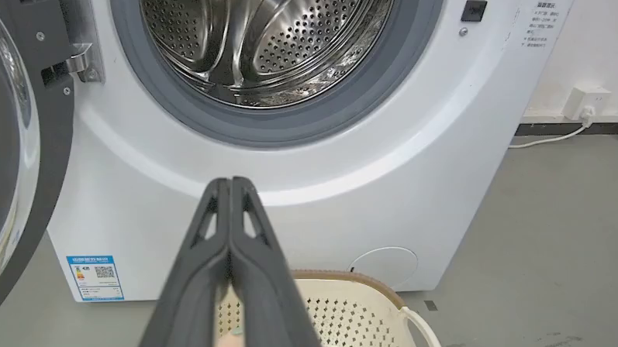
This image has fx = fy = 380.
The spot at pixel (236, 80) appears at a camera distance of 0.788m.
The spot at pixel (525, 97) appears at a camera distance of 0.481m.
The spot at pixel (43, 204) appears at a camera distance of 0.330m.
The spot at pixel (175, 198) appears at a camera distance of 0.471m.
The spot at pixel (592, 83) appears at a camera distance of 1.178m.
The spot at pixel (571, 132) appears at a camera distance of 1.244m.
